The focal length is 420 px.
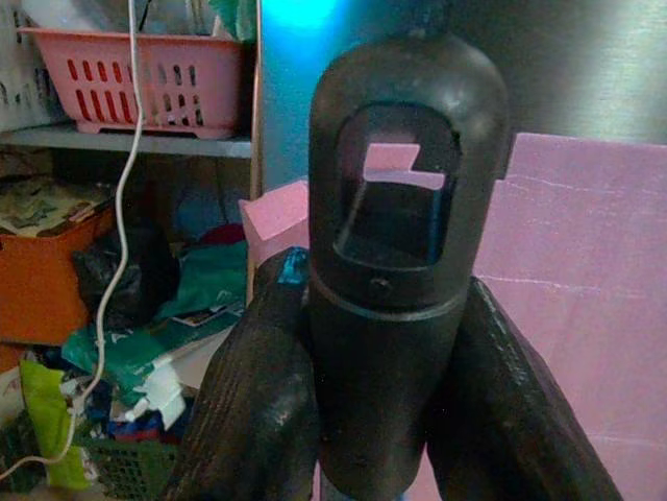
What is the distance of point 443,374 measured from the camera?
0.065 metres

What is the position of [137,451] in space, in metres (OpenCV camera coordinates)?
(-0.357, 0.378, 0.764)

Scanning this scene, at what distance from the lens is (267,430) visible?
0.179 ft

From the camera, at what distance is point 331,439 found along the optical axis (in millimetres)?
73

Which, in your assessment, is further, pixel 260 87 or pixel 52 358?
pixel 52 358

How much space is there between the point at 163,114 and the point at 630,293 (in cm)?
54.6

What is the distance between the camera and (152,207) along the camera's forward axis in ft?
2.646

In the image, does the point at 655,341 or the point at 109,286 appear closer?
the point at 655,341

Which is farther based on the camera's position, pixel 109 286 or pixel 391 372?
pixel 109 286

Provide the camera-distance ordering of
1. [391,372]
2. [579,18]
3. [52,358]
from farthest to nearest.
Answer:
[52,358] → [579,18] → [391,372]

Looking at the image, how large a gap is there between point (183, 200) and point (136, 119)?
1.271 feet

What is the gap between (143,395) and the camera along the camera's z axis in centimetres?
60.7

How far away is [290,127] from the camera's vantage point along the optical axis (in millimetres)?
318

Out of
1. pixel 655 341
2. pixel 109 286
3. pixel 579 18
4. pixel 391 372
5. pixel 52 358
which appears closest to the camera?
pixel 391 372

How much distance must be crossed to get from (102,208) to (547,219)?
72.2 cm

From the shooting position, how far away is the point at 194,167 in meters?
0.897

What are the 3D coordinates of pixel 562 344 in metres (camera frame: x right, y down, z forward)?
(0.190, 0.084, 0.350)

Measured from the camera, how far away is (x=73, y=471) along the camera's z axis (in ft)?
2.750

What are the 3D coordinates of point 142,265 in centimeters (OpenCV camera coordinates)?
(-30.8, 3.6, 67.9)

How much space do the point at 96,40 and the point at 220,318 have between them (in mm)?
443

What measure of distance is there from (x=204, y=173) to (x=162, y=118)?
1.149 ft

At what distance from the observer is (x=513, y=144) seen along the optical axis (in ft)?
0.991

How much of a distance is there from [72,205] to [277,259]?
794 mm
